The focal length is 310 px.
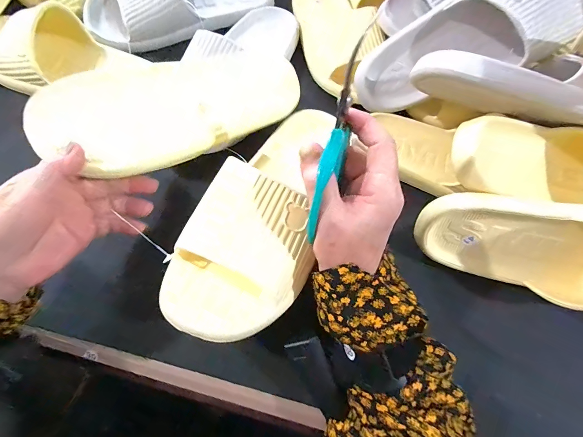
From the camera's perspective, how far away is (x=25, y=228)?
0.685 feet

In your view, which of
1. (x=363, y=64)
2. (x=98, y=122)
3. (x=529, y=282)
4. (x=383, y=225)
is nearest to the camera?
(x=383, y=225)

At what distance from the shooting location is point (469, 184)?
30.1 centimetres

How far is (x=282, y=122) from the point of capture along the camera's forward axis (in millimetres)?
323

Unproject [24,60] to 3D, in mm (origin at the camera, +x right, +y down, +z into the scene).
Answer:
(-306, -182, 321)

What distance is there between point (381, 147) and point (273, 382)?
0.762ft

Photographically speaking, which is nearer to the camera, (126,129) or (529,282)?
(126,129)

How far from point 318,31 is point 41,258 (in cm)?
48.9

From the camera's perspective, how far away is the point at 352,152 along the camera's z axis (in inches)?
9.31

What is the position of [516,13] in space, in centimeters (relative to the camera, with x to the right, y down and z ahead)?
(22.2, -20.4, 31.2)

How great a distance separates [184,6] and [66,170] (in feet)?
0.96

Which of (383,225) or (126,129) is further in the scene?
(126,129)

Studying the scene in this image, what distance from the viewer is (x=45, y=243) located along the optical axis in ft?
0.74

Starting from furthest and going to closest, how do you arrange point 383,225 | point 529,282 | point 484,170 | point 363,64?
point 363,64 → point 529,282 → point 484,170 → point 383,225

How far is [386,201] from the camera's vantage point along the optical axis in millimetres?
213

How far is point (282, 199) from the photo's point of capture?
23.8cm

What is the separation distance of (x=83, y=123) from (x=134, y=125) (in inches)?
1.53

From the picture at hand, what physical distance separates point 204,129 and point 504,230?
30.1 centimetres

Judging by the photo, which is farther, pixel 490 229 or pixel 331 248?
pixel 490 229

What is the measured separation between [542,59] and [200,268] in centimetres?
42.2

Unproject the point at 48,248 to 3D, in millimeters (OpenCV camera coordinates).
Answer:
(-192, 23, 230)

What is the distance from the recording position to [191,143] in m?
0.27

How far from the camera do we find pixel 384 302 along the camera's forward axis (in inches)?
8.81
